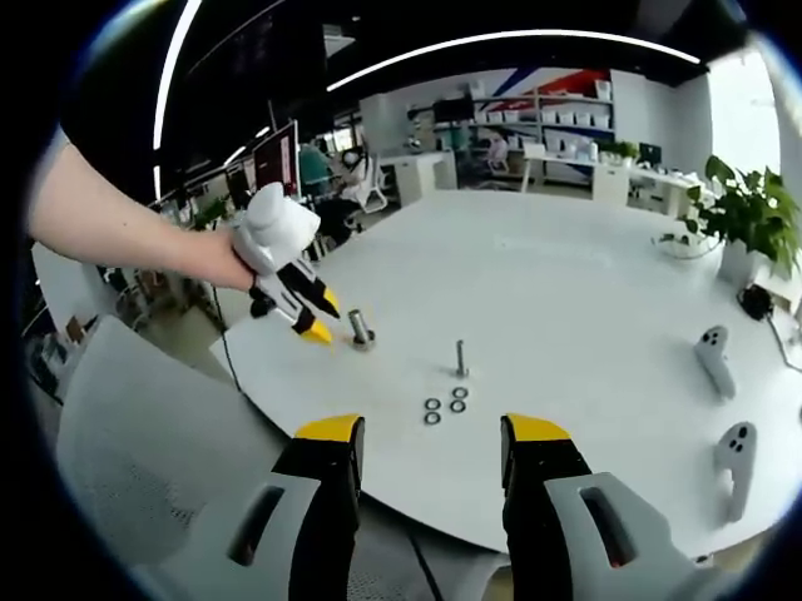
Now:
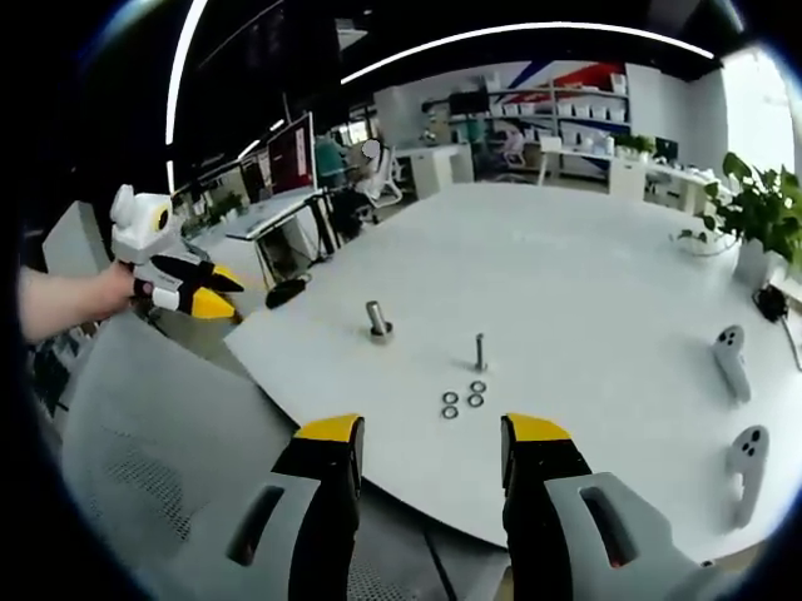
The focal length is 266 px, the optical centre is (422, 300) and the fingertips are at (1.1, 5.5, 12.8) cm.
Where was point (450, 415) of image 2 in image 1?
[433, 421]
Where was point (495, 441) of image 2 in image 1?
[491, 443]
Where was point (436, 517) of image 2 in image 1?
[423, 521]
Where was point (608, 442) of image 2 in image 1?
[600, 442]
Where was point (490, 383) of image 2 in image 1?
[472, 389]
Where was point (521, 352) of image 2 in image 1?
[503, 357]
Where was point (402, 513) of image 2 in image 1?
[389, 518]
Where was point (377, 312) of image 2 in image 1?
[360, 320]
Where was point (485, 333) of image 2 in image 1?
[465, 339]
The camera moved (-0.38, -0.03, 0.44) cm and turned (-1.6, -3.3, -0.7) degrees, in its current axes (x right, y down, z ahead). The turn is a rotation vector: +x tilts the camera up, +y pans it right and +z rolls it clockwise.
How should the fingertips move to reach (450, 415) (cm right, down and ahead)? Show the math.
In image 1: (433, 421)
Lens distortion: small
Without the rotation = (433, 421) rotated by (1.6, 3.3, 0.7) degrees = (447, 413)
Parallax in x = 447 - 450 = -3 px, too small to triangulate
Estimated depth ~ 27.6 cm
Right of the camera ~ 3.2 cm
Down from the camera ~ 12.9 cm
From the fingertips = (right, down, depth) - fingertips = (3.2, 12.9, 27.6) - (1.1, 5.5, 12.8) = (2.1, 7.4, 14.8) cm
Would closing now pinch that exact spot? no
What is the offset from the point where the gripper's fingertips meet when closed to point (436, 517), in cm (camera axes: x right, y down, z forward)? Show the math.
In image 1: (423, 521)
Lens distortion: too large to triangulate
Estimated depth ~ 18.3 cm
Right of the camera ~ 1.3 cm
Down from the camera ~ 20.0 cm
From the fingertips = (right, down, depth) - fingertips = (1.3, 20.0, 18.3) - (1.1, 5.5, 12.8) = (0.2, 14.5, 5.5) cm
Would closing now pinch that exact spot? no
